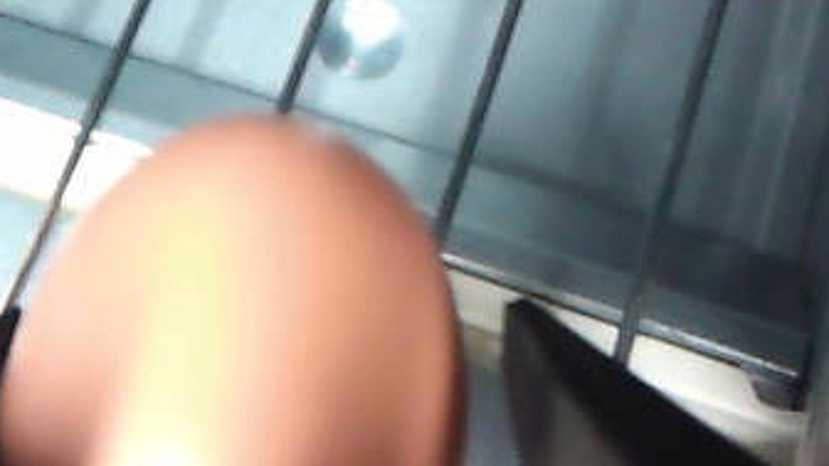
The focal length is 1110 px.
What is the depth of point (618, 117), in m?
0.200
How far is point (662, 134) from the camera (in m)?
0.199
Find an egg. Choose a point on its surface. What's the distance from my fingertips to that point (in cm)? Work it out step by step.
Where the fingertips would meet: pixel (275, 339), depth ~ 12.3 cm
Egg: pixel (233, 390), depth ~ 9.1 cm
Ahead = object depth - fingertip depth = 9.1 - 12.3 = -3.2 cm
Right of the fingertips ~ -0.4 cm
Down from the fingertips ~ -0.3 cm
Total distance = sqrt(ahead**2 + right**2 + down**2) = sqrt((-3.2)**2 + (-0.4)**2 + (-0.3)**2) = 3.2 cm
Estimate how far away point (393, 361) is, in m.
0.097
